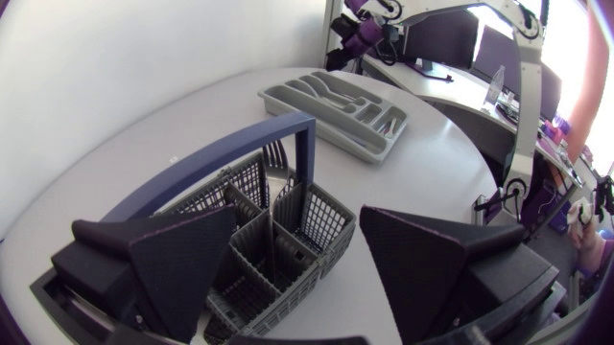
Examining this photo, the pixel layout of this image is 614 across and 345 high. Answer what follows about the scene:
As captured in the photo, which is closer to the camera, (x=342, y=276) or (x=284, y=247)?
(x=284, y=247)

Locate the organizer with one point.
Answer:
(369, 144)

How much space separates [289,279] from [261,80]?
677 millimetres

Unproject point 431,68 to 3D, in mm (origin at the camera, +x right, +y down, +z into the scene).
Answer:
(903, -597, 1188)

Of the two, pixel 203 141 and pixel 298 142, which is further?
pixel 203 141

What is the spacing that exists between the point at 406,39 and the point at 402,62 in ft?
1.04

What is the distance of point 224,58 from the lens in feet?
2.40

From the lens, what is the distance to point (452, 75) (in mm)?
1284

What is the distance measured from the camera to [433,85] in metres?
0.97

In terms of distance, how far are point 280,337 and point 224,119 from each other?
0.51 meters

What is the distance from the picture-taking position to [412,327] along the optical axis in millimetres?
53

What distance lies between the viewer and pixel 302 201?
0.26 m

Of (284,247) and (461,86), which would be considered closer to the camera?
(284,247)

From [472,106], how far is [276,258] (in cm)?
120.7

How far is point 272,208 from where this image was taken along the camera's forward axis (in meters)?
0.21

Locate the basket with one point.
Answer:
(248, 182)

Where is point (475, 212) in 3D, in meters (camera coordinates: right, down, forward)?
(0.385, 0.121, 0.345)

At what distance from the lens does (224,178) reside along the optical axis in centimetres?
25.0

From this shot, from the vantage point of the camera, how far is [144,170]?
38.8cm
